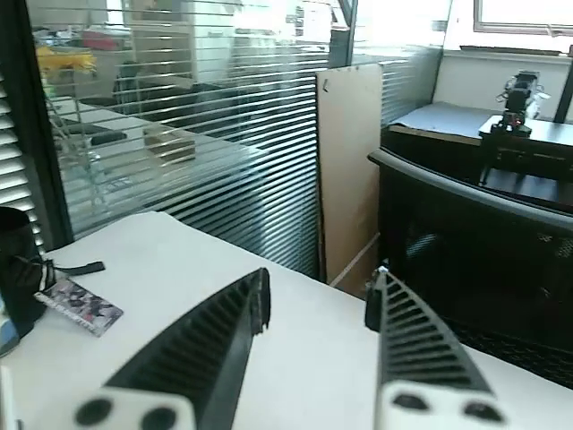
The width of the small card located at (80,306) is 5 cm.
